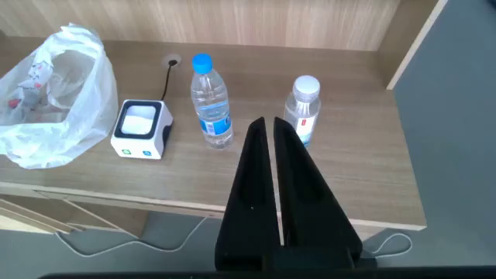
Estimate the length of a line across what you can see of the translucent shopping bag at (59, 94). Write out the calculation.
Actual size ≈ 31.5 cm
Endpoints: (59, 31), (59, 166)
Size in pixels = 166 − 31 = 135 px
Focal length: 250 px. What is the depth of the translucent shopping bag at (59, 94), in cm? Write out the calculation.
Distance from the camera = focal length × actual size ÷ size in pixels = 250 × 31.5 ÷ 135 = 58.3 cm
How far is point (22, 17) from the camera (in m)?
0.75
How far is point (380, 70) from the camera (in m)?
0.69
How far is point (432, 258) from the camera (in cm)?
111.0
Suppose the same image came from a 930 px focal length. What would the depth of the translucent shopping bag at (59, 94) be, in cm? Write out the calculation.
Distance from the camera = focal length × actual size ÷ size in pixels = 930 × 31.5 ÷ 135 = 217.0 cm
